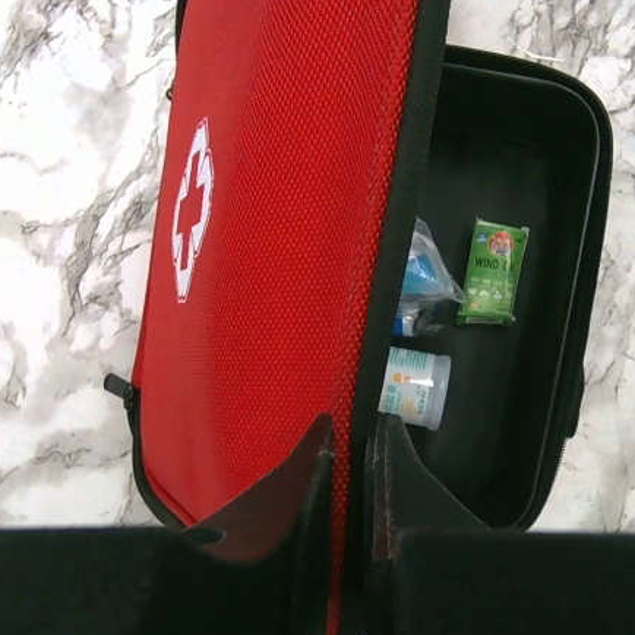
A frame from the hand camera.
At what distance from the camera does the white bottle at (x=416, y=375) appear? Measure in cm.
33.1 cm
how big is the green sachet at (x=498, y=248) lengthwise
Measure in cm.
6.0 cm
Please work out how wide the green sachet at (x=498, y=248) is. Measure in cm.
3.0 cm
